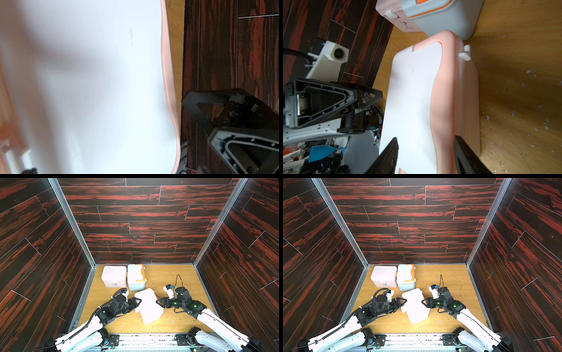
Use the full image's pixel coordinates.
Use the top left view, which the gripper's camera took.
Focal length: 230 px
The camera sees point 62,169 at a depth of 12.1cm.
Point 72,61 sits 11.5cm from the camera.
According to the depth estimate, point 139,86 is 17.2cm from the camera.
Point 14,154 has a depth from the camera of 11.8cm.
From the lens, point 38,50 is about 9.9cm away.
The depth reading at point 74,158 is 12.3cm.
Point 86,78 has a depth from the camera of 12.5cm.
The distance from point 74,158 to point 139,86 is 6.9cm.
